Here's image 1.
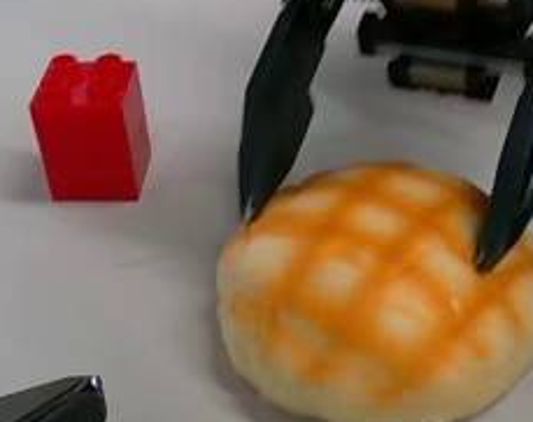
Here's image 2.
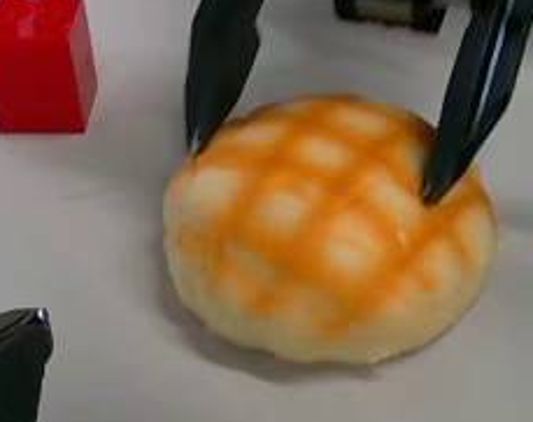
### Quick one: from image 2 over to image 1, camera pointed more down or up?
up

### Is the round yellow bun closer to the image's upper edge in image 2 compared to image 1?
yes

